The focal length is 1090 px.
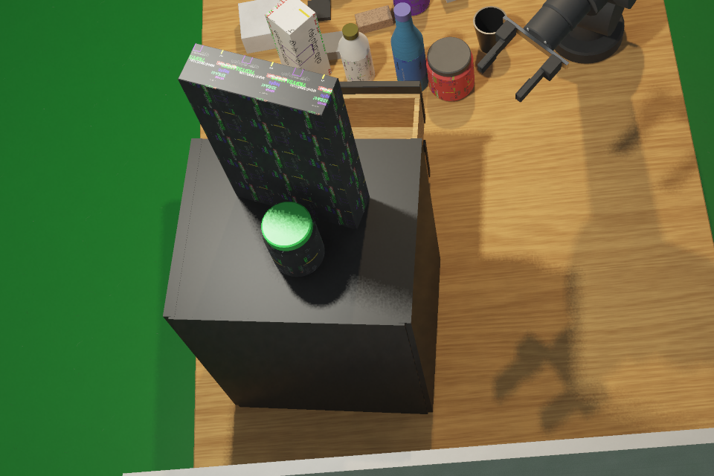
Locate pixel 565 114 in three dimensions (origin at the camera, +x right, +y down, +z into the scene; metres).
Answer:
(0.393, -0.232, 2.045)

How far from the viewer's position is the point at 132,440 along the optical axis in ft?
8.33

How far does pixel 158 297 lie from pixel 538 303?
1.13 m

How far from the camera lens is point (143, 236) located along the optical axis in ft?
9.07

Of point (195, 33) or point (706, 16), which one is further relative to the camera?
point (195, 33)

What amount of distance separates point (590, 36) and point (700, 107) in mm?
783

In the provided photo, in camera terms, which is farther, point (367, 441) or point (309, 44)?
point (309, 44)

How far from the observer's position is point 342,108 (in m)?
1.31

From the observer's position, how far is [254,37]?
2155mm

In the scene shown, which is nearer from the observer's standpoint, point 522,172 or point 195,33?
point 522,172

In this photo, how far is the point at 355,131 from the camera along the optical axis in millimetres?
1906

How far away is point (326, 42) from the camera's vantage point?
7.071 feet

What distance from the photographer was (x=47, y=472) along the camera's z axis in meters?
2.53

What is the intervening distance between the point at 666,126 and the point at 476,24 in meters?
0.40

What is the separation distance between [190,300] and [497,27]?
3.056ft

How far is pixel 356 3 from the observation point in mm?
2218

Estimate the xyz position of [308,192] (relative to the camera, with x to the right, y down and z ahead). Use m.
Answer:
(-0.065, -0.061, 1.458)
